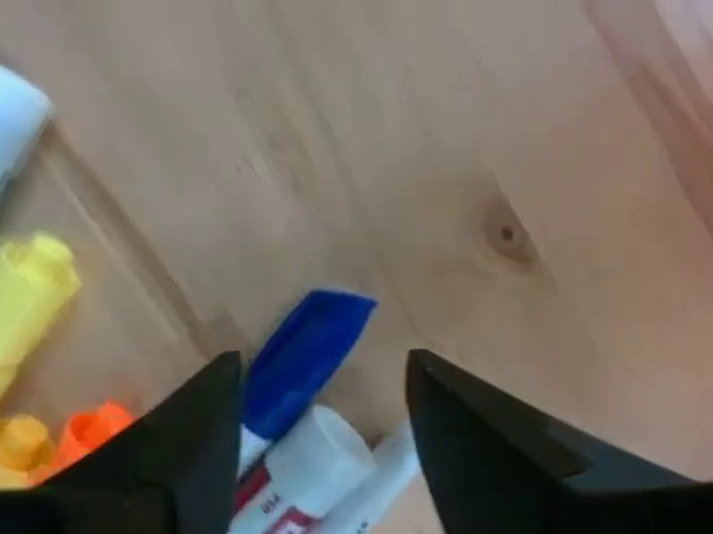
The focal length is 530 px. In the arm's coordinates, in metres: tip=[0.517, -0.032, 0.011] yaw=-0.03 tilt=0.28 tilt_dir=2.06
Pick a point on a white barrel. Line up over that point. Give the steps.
White barrel: at (317, 463)
Going straight down, the gripper lands at: (337, 374)
Error right in the picture ≈ -0.003 m
Error up in the picture ≈ -0.017 m
Picture right, in the arm's axes = (cos(yaw), sin(yaw)) = (cos(-0.03), sin(-0.03)) = (1.000, -0.030)
Picture up, in the arm's axes = (-sin(yaw), cos(yaw)) = (0.030, 1.000)
Move = error right × picture right + error up × picture up = -0.003 × (1.000, -0.030) + (-0.017) × (0.030, 1.000) = (-0.004, -0.017) m
New position = tip + move = (0.517, -0.032) + (-0.004, -0.017) = (0.513, -0.049) m
Distance to move = √((-0.004)² + (-0.017)²) = 0.017 m
Lined up before the move (within 0.02 m)? 0.017 < 0.02, so yes
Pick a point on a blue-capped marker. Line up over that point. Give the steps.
Blue-capped marker: at (299, 357)
Going straight down, the gripper lands at: (337, 374)
Error right in the picture ≈ -0.008 m
Error up in the picture ≈ 0.004 m
Picture right, in the arm's axes = (cos(yaw), sin(yaw)) = (cos(-0.03), sin(-0.03)) = (1.000, -0.030)
Picture up, in the arm's axes = (-sin(yaw), cos(yaw)) = (0.030, 1.000)
Move = error right × picture right + error up × picture up = -0.008 × (1.000, -0.030) + 0.004 × (0.030, 1.000) = (-0.008, 0.004) m
New position = tip + move = (0.517, -0.032) + (-0.008, 0.004) = (0.509, -0.028) m
Distance to move = √((-0.008)² + 0.004²) = 0.009 m
Lined up before the move (within 0.02 m)? 0.009 < 0.02, so yes
